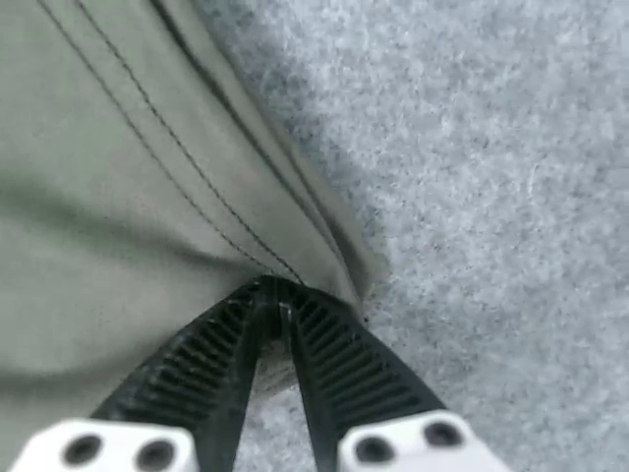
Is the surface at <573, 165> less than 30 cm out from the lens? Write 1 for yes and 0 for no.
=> 1
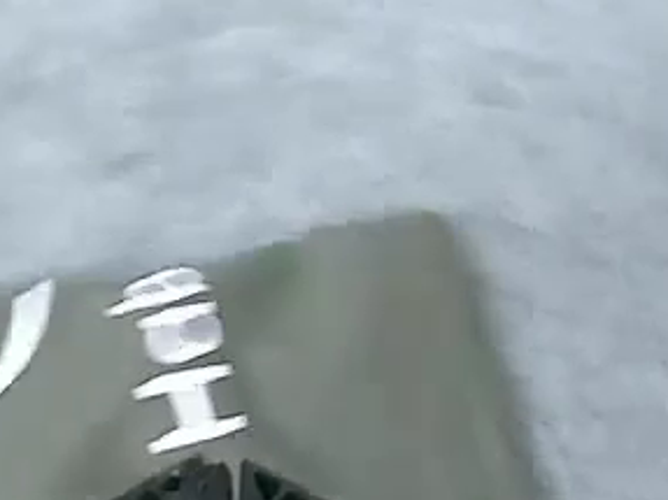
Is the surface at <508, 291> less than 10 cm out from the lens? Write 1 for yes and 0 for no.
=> 0
